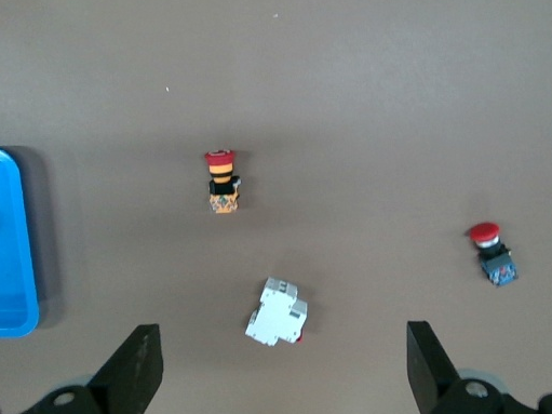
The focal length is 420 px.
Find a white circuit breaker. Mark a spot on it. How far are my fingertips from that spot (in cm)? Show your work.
Where the fingertips would meet: pixel (283, 330), depth ≈ 16.4 cm
White circuit breaker: pixel (279, 317), depth ≈ 55.3 cm
Ahead = object depth - fingertip depth = 55.3 - 16.4 = 38.9 cm
Right of the fingertips ≈ -3.2 cm
Down from the fingertips ≈ 12.5 cm
Distance = sqrt(ahead^2 + right^2 + down^2) = sqrt(38.9^2 + (-3.2)^2 + 12.5^2) = 41.0 cm
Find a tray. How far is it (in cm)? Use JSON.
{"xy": [4, 310], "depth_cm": 59.2}
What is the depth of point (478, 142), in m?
0.54
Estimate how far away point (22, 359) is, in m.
0.61
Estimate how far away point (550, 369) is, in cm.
59.4
